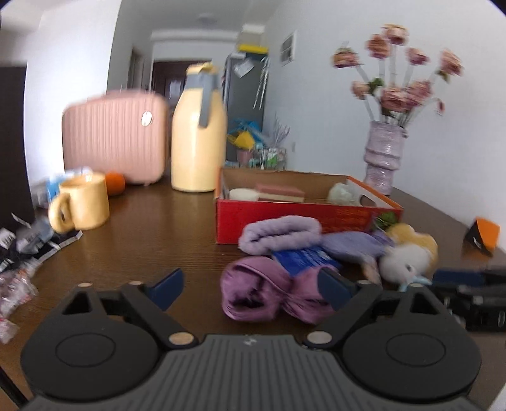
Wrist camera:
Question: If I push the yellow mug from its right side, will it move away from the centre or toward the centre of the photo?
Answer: away from the centre

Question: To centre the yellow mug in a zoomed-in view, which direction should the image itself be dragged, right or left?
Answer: right

